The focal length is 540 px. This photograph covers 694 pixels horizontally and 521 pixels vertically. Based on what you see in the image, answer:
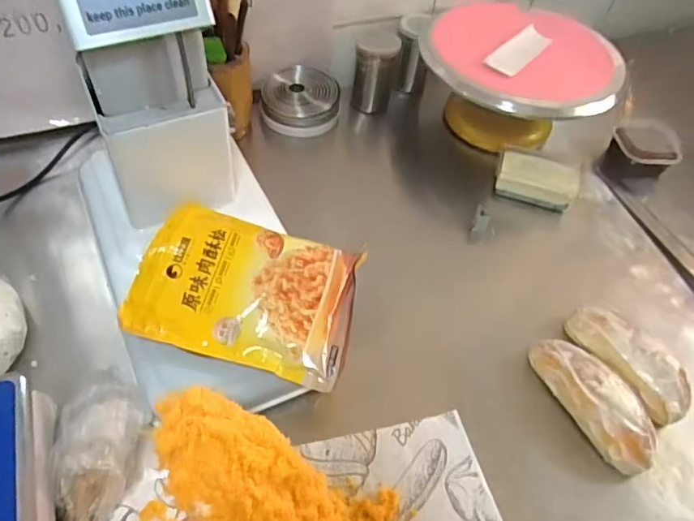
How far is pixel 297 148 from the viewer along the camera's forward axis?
0.92 meters

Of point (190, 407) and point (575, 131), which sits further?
point (575, 131)

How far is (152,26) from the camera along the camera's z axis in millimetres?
484

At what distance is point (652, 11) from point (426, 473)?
110.8 centimetres

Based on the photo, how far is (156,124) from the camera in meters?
0.54

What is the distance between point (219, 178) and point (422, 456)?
14.81 inches

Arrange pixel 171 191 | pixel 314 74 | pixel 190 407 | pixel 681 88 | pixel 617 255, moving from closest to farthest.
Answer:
1. pixel 190 407
2. pixel 171 191
3. pixel 617 255
4. pixel 314 74
5. pixel 681 88

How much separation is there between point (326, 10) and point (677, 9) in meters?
0.81

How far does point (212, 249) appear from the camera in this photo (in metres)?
0.57

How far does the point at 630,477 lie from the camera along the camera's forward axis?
55.7 centimetres

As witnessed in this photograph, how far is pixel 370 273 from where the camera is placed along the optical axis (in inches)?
34.77

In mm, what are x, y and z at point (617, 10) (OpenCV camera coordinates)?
(526, -487, 1099)

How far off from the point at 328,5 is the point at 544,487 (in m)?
0.72

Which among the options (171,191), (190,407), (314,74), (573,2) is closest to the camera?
(190,407)

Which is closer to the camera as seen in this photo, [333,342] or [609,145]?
[333,342]

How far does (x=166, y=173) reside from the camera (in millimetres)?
591

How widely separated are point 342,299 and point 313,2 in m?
0.52

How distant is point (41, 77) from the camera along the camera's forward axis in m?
0.71

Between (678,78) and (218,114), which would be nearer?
(218,114)

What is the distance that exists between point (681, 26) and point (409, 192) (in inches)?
28.40

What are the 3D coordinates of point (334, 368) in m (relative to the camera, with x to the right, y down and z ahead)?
(-0.013, 0.106, 0.536)

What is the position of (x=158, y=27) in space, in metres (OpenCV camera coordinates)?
(-0.172, -0.213, 0.487)

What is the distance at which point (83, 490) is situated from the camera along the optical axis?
432 millimetres
